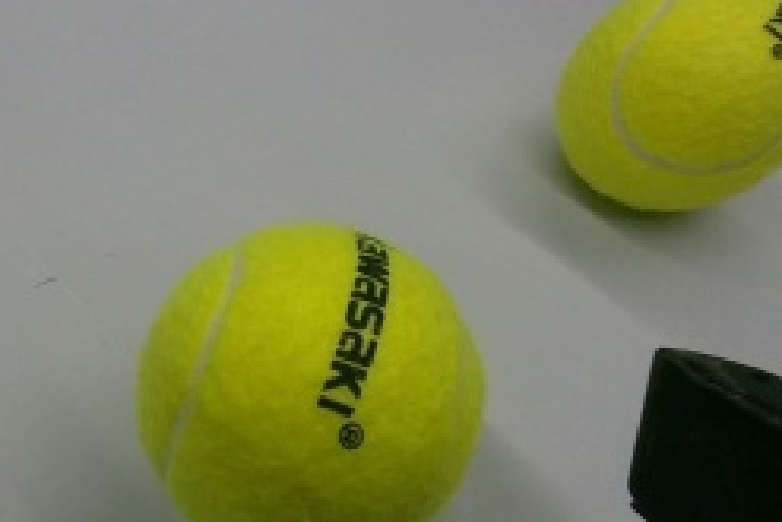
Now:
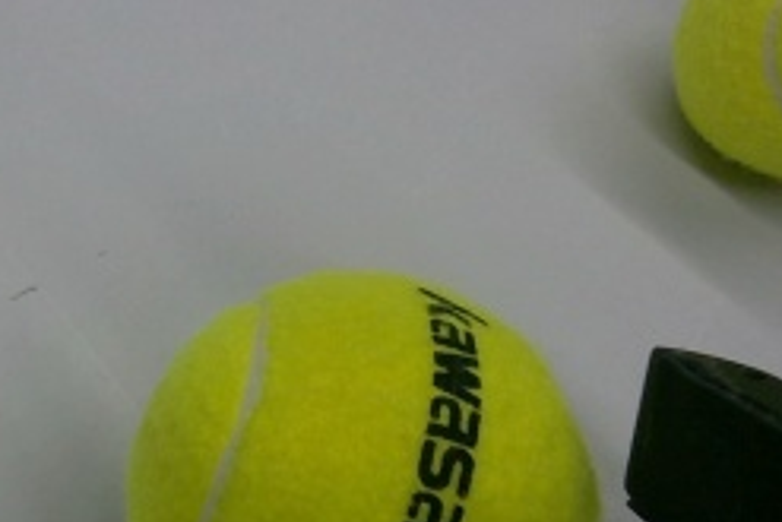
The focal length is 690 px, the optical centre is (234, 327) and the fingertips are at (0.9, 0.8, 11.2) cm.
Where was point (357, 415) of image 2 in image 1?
[305, 285]
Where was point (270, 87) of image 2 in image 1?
[244, 133]
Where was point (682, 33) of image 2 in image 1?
[558, 101]
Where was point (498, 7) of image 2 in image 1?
[423, 87]
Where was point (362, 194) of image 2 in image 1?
[318, 215]
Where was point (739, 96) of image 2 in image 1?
[598, 141]
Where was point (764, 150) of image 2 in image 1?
[623, 184]
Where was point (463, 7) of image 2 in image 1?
[395, 86]
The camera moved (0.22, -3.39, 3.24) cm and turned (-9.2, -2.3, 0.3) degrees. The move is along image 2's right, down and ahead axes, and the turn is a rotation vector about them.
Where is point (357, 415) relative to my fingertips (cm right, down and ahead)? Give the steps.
In image 1: (305, 285)
Lens distortion: small
Without the rotation = (305, 285) rotated by (9.2, 2.3, -0.3) degrees = (335, 171)
Parallax in y = 171 - 415 = -244 px
Pixels from centre = 171 - 327 = -156 px
Depth = (focal length · move down - pixels from centre · move ahead) / parallax = (690 · (-3.39) - (-156) · 3.24) / (-244) = (-2339.1 - (-505.44)) / (-244) = -1833.66 / (-244) = 7.5 cm
Right of the camera = (x - centre x) · depth / focal length = (357 - 234) · 7.5 / 690 = 1.3 cm
Down from the camera = (y - centre y) · depth / focal length = (415 - 327) · 7.5 / 690 = 1.0 cm
From the fingertips = (right, down, depth) - fingertips = (1.3, 1.0, 7.5) - (0.9, 0.8, 11.2) = (0.4, 0.2, -3.7) cm
Would closing now pinch that exact spot? maybe
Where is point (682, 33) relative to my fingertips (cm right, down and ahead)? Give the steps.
In image 1: (558, 101)
Lens distortion: small
Without the rotation = (558, 101) rotated by (9.2, 2.3, -0.3) degrees = (616, -38)
Parallax in y = -38 - 33 = -71 px
Pixels from centre = -38 - 327 = -365 px
Depth = (focal length · move down - pixels from centre · move ahead) / parallax = (690 · (-3.39) - (-365) · 3.24) / (-71) = (-2339.1 - (-1182.6)) / (-71) = -1156.5 / (-71) = 16.3 cm
Right of the camera ≈ 10.7 cm
Down from the camera ≈ -7.1 cm
From the fingertips = (right, down, depth) - fingertips = (10.7, -7.1, 16.3) - (0.9, 0.8, 11.2) = (9.8, -7.9, 5.1) cm
Would closing now pinch that exact spot? no
